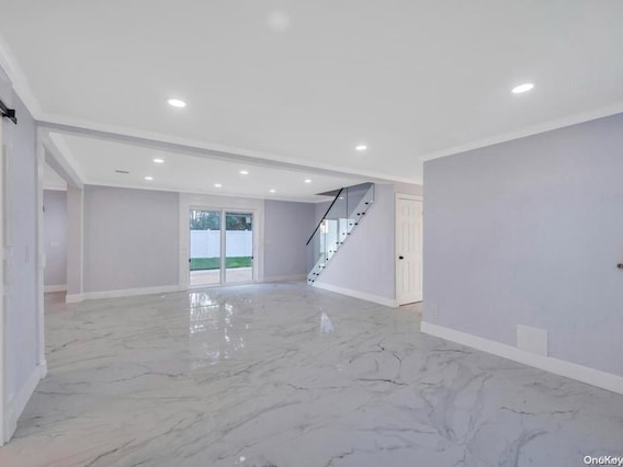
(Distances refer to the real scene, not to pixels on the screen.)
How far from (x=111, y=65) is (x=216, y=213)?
616cm

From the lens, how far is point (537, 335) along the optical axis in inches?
124

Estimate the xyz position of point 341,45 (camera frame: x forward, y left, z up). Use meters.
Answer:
(1.77, -0.17, 1.09)

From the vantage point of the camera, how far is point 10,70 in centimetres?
196

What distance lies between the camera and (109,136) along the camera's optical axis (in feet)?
9.98

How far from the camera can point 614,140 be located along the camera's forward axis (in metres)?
2.71

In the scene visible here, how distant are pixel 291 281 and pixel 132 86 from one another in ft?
23.5

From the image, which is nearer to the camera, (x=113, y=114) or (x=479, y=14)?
(x=479, y=14)

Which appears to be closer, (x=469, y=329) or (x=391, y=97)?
(x=391, y=97)

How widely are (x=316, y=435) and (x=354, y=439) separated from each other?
256 millimetres

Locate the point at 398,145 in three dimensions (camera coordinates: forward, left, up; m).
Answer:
(3.74, -1.06, 1.08)

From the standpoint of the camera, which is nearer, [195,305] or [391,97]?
[391,97]

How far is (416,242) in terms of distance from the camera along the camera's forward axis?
6.14m

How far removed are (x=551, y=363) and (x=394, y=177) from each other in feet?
11.7

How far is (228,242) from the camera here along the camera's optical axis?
8.15 metres

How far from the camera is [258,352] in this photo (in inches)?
138

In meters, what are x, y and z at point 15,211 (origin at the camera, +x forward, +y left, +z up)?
(2.18, 2.18, 0.16)

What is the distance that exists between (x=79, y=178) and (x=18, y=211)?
3.88m

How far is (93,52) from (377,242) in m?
5.26

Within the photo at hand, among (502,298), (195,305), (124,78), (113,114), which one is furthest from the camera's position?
(195,305)

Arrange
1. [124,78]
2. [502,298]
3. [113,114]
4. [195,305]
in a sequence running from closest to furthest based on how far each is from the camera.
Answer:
[124,78], [113,114], [502,298], [195,305]

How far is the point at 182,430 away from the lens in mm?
2093

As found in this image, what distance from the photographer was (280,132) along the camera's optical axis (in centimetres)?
321
